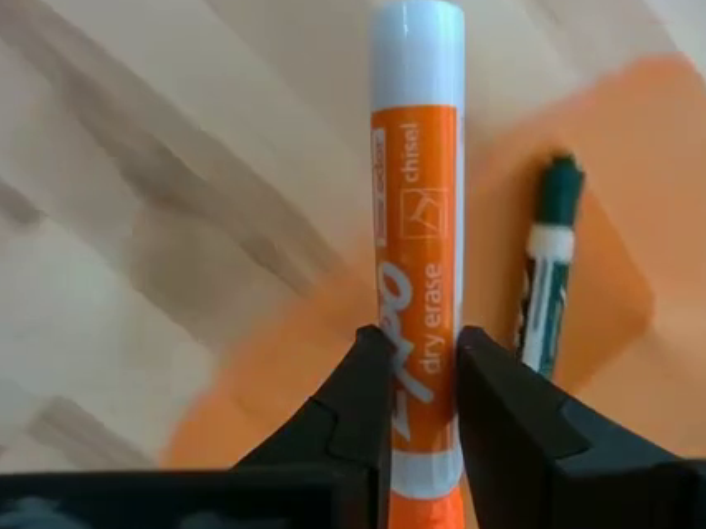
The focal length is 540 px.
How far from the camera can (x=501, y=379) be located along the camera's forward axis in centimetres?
8.1

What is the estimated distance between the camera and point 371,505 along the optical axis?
55 millimetres

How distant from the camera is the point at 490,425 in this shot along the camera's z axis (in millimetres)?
79

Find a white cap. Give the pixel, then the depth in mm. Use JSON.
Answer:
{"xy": [417, 55], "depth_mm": 90}

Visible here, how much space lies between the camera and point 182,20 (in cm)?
18.4

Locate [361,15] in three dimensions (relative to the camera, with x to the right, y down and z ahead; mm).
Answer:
(3, -89, 194)

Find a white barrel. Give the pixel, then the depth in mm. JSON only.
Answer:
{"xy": [549, 262], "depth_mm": 202}

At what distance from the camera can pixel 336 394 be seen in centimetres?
7.6

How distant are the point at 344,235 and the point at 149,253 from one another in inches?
2.72

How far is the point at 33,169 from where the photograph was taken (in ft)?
0.598

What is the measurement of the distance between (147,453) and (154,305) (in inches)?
2.18

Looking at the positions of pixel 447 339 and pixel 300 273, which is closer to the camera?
pixel 447 339

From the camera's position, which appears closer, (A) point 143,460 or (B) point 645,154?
(A) point 143,460

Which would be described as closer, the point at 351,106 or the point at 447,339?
the point at 447,339

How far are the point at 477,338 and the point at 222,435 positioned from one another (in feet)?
0.448

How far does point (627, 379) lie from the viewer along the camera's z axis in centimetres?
23.4

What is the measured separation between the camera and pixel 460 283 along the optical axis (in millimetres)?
100

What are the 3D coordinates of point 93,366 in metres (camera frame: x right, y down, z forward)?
(-0.091, 0.036, 0.193)

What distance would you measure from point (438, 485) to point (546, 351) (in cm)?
12.2
